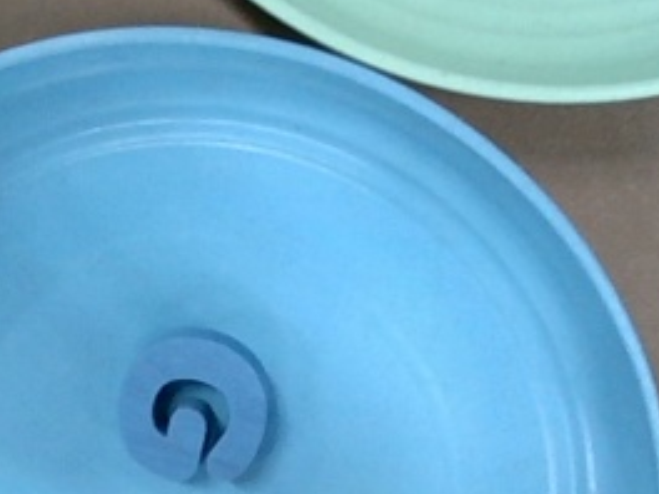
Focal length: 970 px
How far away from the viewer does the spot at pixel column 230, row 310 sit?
It's 20.8 cm away.
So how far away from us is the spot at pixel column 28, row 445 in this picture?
It's 21.3 cm away.
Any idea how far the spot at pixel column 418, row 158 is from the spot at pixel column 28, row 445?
It comes to 10.6 cm.
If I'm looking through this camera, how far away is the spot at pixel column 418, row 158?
Approximately 19.0 cm.
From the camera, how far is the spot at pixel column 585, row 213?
Maybe 20.7 cm.
